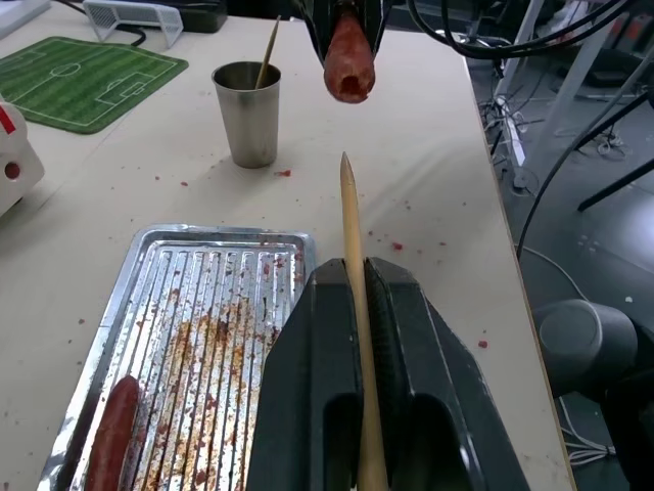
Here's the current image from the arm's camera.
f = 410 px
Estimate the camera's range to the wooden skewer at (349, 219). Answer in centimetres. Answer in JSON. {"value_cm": 11.1}
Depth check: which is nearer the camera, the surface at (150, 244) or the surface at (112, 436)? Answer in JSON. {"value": "surface at (112, 436)"}
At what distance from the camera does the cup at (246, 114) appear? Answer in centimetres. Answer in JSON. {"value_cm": 34.3}
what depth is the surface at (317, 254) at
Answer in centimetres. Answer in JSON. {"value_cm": 30.9}
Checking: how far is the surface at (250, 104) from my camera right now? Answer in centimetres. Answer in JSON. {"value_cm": 33.7}
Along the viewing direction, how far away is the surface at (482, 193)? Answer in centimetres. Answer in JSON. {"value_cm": 37.4}
